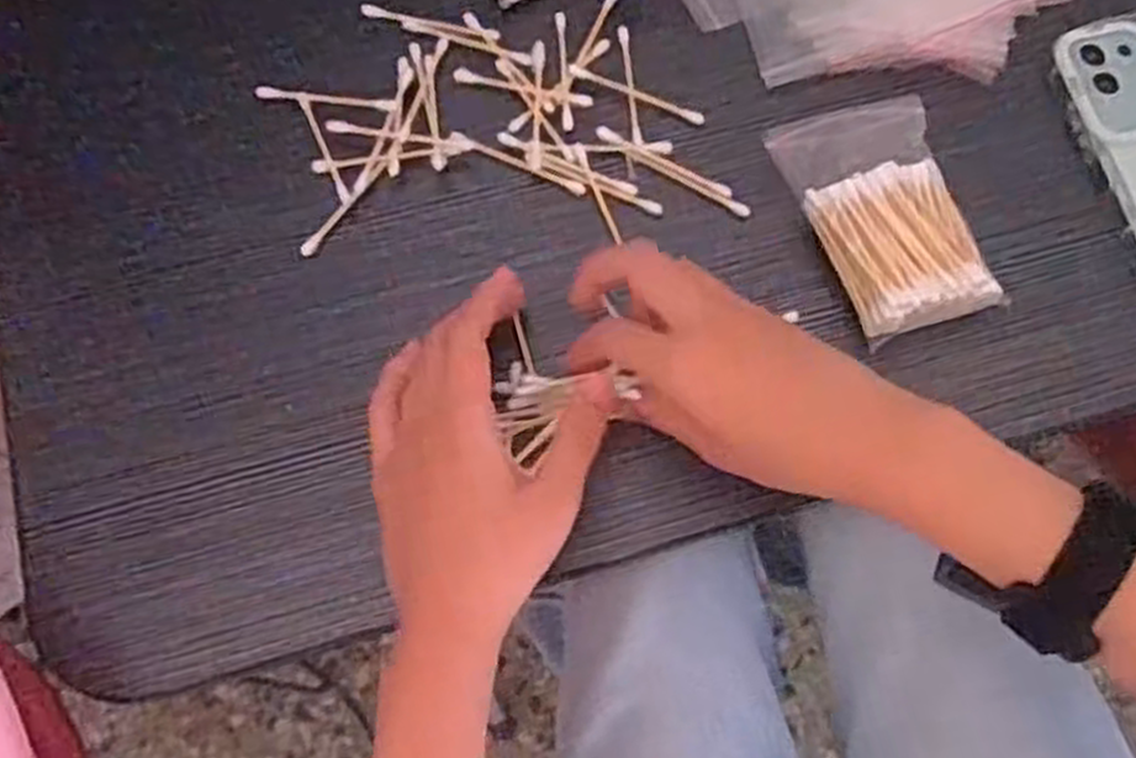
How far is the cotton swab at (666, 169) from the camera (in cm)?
45.9
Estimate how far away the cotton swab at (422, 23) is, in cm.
47.8
